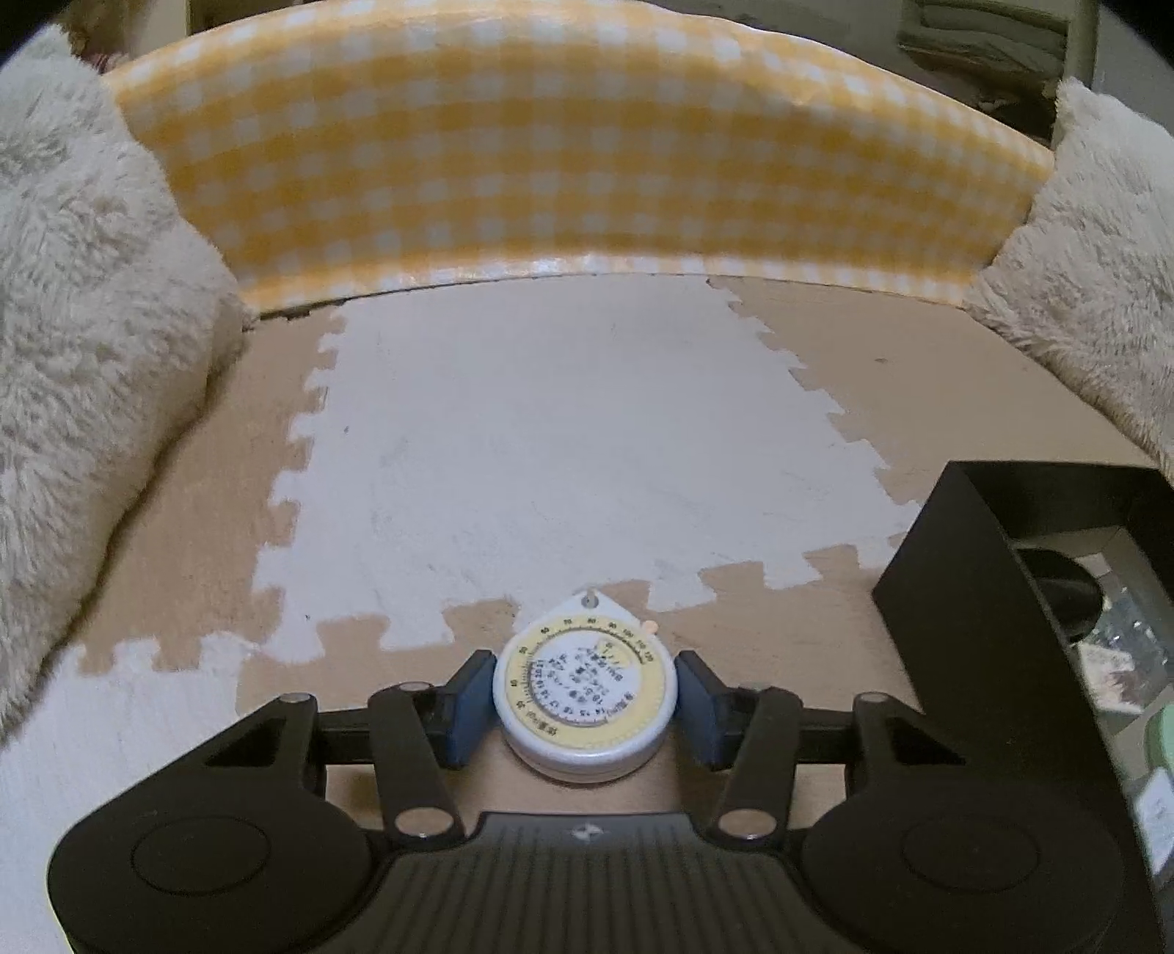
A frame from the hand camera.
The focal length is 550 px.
**Suppose we store range-from-camera for the round tape measure and the yellow checked bolster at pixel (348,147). Which gets the maximum of the two ranges, the yellow checked bolster or the round tape measure?**
the yellow checked bolster

**If the image were mirrored left-to-right, which side would the round tape measure be on relative to the yellow checked bolster, left or right?**
left

**In the OpenGL convention, where the camera looks down the negative z axis, which object has the more negative z value, the yellow checked bolster or the round tape measure?**
the yellow checked bolster

**Is it accurate to tell a viewer of this photo that the yellow checked bolster sits on the left side of the round tape measure?**
yes

